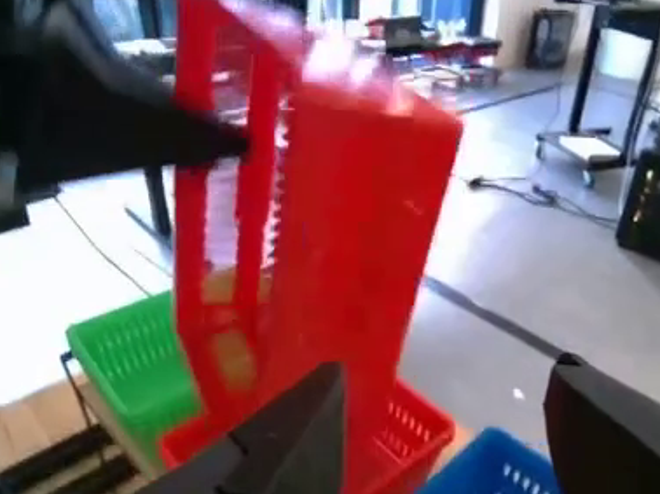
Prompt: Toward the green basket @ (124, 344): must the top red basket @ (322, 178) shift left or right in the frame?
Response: left

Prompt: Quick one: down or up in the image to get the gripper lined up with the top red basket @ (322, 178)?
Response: up

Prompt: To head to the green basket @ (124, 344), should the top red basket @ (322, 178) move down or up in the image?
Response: down

